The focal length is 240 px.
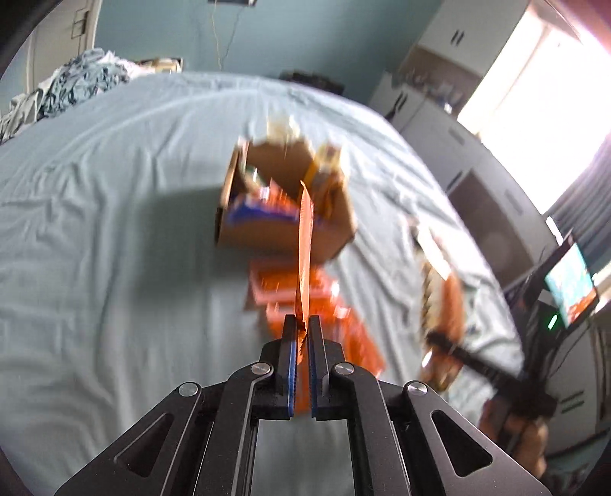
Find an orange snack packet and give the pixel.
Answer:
[304, 244]

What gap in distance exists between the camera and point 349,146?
0.667 meters

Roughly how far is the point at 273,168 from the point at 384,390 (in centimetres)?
35.9

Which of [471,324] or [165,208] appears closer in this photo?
[165,208]

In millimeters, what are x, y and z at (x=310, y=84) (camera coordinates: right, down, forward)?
(55, -1267, 1343)

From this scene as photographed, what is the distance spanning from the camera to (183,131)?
43.0cm

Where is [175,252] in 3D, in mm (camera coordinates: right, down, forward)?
(-172, -11, 286)

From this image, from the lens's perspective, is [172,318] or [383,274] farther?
[383,274]

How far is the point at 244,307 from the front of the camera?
0.283m

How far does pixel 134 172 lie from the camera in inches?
12.78

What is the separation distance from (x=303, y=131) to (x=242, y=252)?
475mm

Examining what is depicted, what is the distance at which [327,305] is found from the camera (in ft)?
0.996

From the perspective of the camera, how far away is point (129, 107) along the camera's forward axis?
42.2 centimetres

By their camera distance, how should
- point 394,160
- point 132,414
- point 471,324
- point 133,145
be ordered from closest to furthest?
point 132,414
point 133,145
point 471,324
point 394,160

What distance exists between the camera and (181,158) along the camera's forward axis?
38.3 centimetres

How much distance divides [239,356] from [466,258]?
2.045 ft

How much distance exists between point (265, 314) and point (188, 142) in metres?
0.398

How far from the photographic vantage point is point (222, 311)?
271mm
